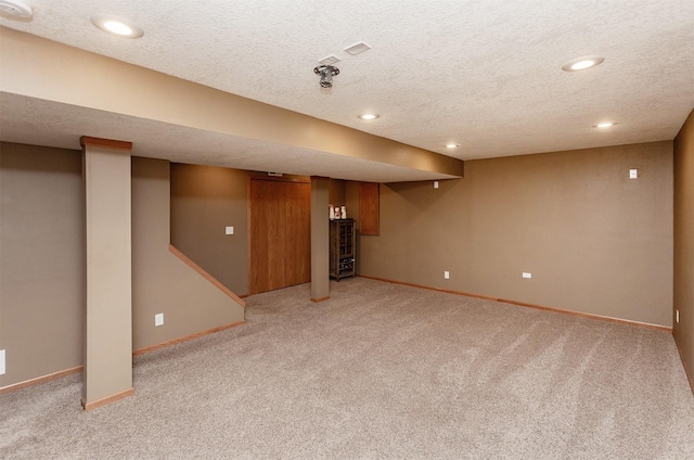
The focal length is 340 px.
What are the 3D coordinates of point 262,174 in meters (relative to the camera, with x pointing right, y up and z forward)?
(-1.44, 0.96, 5.84)

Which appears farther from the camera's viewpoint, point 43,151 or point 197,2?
point 43,151

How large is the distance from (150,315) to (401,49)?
349 centimetres

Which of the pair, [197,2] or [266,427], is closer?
[197,2]

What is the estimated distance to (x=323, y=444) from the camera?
212cm

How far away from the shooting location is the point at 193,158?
364 centimetres

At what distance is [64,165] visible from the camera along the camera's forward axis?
3.00 m

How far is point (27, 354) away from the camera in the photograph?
2.84 meters

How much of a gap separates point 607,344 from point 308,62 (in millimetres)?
4102

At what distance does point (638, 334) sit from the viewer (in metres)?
3.94

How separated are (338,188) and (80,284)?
5176 millimetres

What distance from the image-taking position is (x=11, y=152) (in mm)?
2744

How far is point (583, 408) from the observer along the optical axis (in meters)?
2.48

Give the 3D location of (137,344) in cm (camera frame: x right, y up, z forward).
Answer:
(-215, -117, 348)

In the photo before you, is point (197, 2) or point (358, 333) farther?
point (358, 333)

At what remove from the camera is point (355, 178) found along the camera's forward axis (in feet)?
19.1

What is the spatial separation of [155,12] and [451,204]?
17.1ft

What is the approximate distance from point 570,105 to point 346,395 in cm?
292

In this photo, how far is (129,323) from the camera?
2693mm

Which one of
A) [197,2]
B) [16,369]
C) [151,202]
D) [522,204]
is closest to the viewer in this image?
[197,2]

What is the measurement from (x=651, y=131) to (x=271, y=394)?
14.9 ft

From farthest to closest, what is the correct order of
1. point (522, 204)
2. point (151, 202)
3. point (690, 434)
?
point (522, 204)
point (151, 202)
point (690, 434)

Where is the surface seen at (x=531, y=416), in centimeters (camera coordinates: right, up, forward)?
(130, -131, 240)
